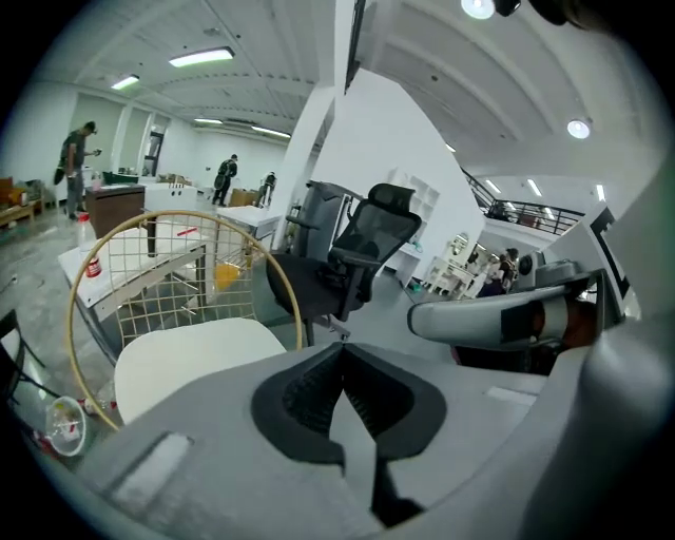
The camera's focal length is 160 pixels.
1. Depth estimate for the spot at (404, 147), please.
Around 2.40 m.
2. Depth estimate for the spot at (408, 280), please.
Around 2.71 m.
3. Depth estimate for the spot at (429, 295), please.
Around 2.84 m.
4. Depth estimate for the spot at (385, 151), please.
Around 2.43 m.
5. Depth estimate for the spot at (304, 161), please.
Around 1.75 m.
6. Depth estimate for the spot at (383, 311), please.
Around 1.72 m.
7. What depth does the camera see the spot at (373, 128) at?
Around 2.29 m.
